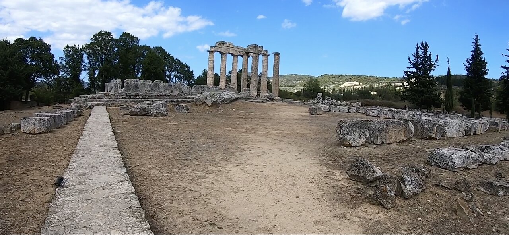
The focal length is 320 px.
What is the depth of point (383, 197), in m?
3.88
